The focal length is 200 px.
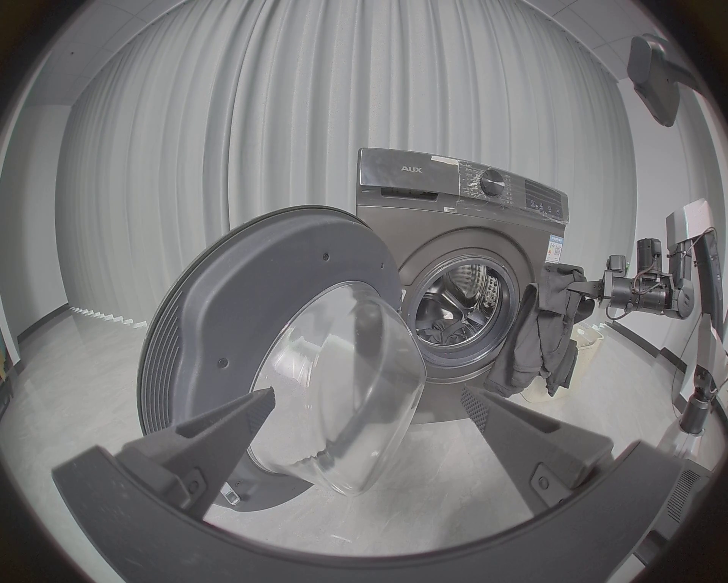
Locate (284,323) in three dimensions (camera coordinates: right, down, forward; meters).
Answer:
(-0.070, 0.028, 0.166)

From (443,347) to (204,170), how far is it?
4.388 feet

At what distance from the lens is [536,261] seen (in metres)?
0.427

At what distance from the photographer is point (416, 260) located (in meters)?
0.441

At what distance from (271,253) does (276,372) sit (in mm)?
104

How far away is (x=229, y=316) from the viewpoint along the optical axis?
0.120 m

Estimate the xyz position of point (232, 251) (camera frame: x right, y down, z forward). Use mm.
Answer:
(-94, -28, 123)

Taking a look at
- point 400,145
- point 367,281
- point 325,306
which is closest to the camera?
point 325,306

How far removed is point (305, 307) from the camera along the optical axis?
184 millimetres

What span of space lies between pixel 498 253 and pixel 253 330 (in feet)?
1.740

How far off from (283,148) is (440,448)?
1.408 m

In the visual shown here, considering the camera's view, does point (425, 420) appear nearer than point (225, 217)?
Yes

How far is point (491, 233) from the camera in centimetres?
41.2

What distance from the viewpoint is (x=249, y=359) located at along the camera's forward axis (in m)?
0.139

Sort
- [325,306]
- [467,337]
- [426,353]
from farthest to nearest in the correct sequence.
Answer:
[467,337]
[426,353]
[325,306]

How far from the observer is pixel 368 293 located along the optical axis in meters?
0.274

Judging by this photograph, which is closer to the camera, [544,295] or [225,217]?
[544,295]

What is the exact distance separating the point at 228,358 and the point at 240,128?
1112mm

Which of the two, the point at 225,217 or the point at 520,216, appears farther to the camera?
the point at 225,217

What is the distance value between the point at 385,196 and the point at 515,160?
3.611 feet

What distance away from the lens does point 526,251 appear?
0.418m

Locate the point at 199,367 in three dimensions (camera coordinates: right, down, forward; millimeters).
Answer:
(-110, 51, 102)

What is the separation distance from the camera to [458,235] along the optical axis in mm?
418
